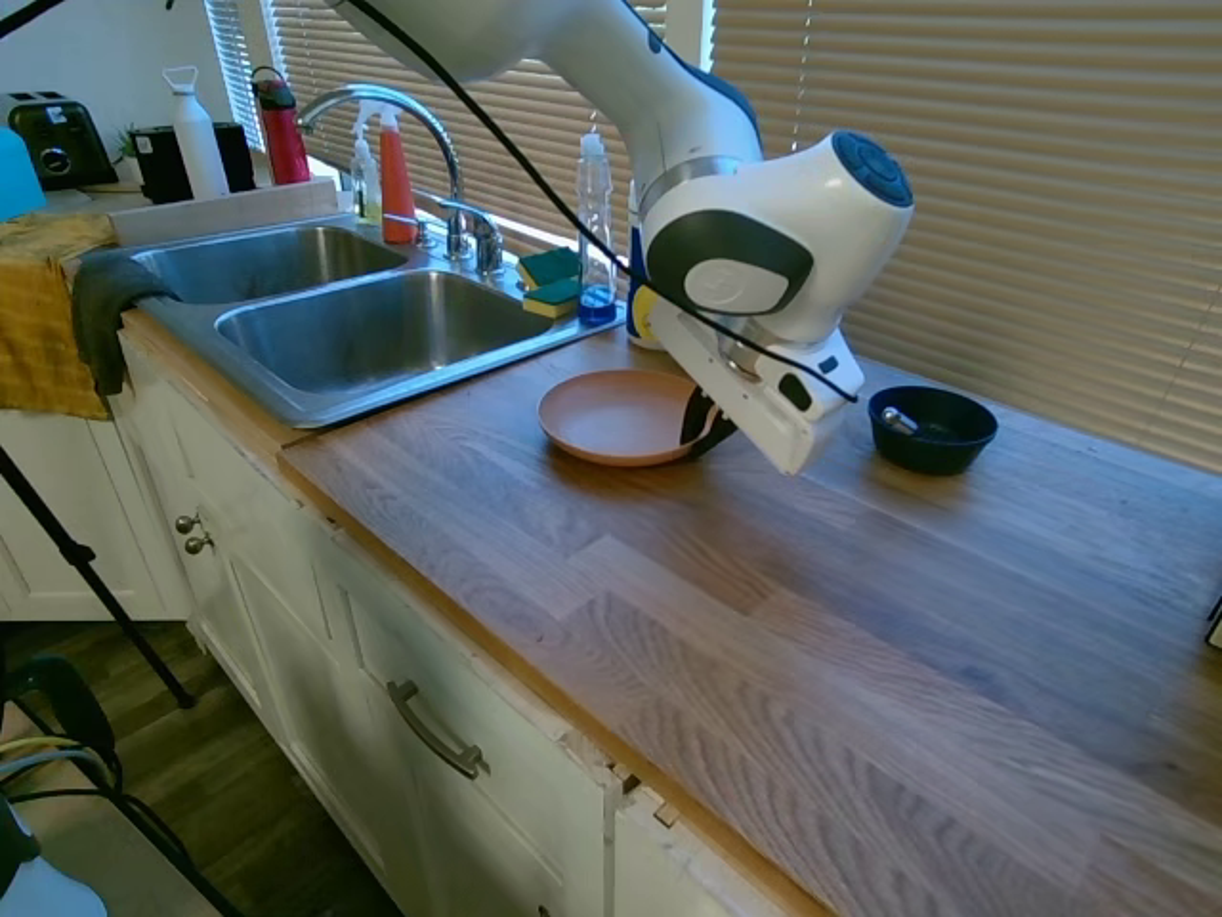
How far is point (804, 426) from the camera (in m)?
0.591
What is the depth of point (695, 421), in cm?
71.2
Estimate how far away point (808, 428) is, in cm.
59.0
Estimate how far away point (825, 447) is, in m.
0.615
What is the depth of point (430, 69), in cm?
36.3
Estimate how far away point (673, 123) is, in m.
0.512
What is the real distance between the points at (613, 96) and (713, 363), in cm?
23.5
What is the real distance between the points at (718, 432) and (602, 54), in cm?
33.6
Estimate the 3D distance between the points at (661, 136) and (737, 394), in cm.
22.3
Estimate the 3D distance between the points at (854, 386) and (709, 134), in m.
0.220
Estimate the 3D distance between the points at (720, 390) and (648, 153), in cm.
21.8
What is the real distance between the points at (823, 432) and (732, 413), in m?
0.093
